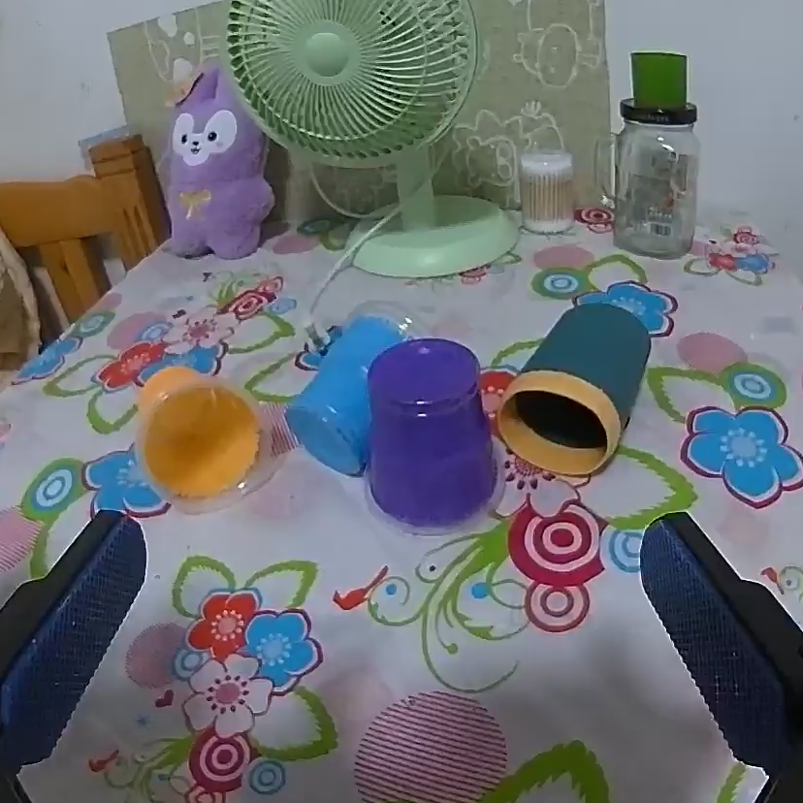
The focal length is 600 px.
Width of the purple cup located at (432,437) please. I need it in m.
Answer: It measures about 0.06 metres.
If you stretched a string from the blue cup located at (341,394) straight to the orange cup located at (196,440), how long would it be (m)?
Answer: Roughly 0.10 metres.
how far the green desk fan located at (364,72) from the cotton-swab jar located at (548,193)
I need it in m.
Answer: 0.24 metres or so.
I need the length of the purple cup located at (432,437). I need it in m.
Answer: That's around 0.09 metres.
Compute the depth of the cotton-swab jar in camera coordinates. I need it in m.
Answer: It's 0.57 metres away.
